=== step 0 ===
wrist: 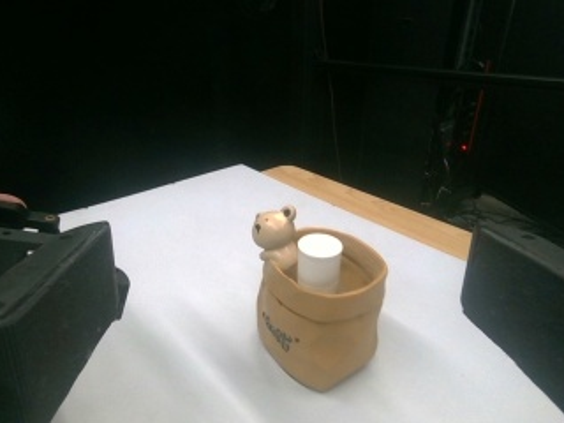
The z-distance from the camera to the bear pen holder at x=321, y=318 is 0.216 metres.
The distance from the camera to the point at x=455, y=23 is 1.843 metres.
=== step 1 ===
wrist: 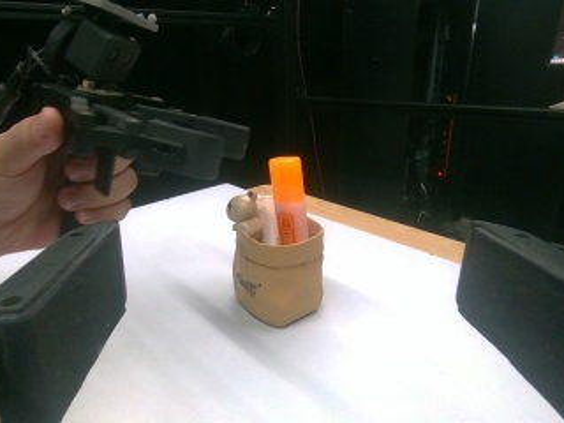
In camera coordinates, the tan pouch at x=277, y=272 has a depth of 0.304 metres.
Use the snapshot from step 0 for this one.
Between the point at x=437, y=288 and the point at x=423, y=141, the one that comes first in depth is the point at x=437, y=288.
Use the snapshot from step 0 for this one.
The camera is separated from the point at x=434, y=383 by 0.255 metres.
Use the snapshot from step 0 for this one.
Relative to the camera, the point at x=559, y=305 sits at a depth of 0.074 metres.
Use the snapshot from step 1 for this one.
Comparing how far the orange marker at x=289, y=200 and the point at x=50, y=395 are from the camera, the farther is the orange marker at x=289, y=200.
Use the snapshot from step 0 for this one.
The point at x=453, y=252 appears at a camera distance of 0.433 metres.
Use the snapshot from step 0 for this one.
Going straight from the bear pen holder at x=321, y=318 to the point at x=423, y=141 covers 1.464 metres.
